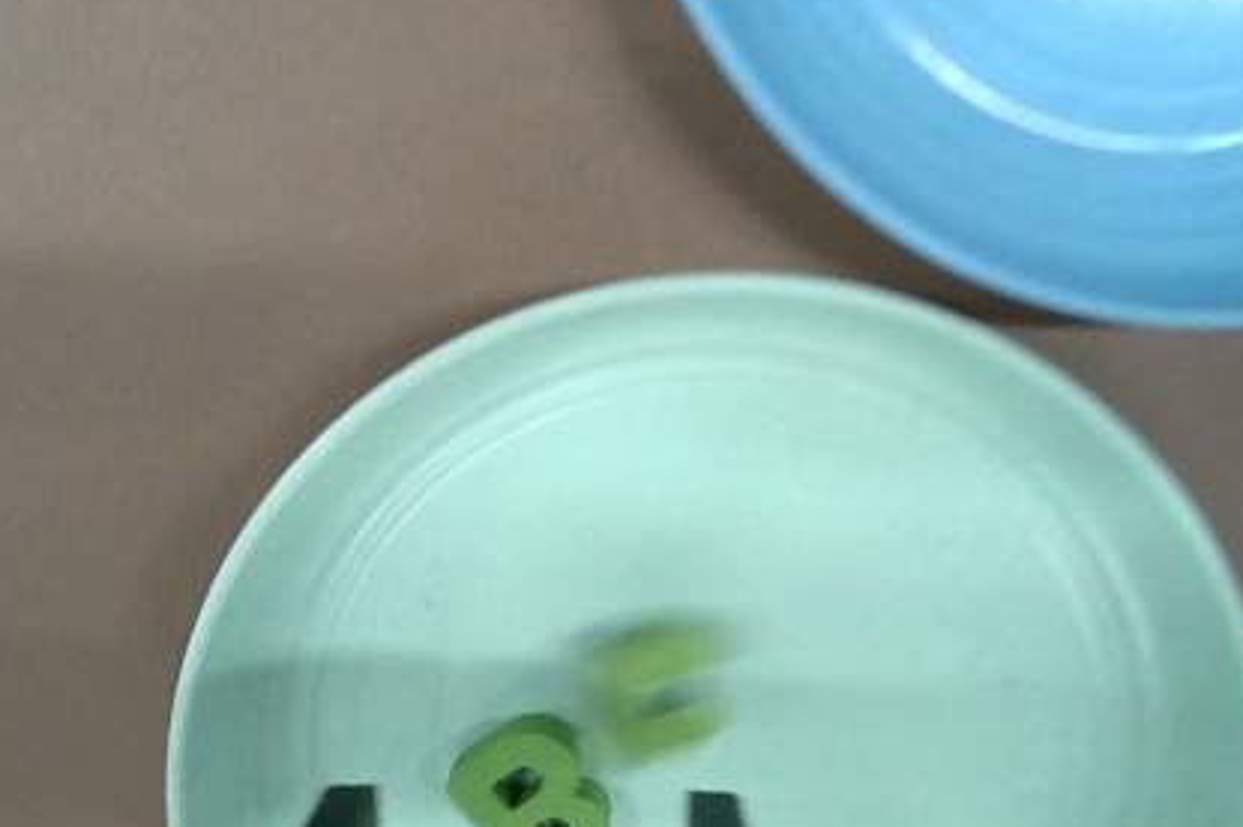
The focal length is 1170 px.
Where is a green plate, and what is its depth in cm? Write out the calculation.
Position in the image: (995, 741)
Endpoints: (169, 802), (1241, 603)
Apparent span = √((1241 - 169)² + (802 - 603)²) = 1090 px
True span ≈ 19.2 cm
Distance from the camera = focal length × true span / apparent span = 1170 × 19.2 / 1090 = 20.6 cm
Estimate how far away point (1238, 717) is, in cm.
20.6
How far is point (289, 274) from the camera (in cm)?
21.5
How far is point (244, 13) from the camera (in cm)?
20.5
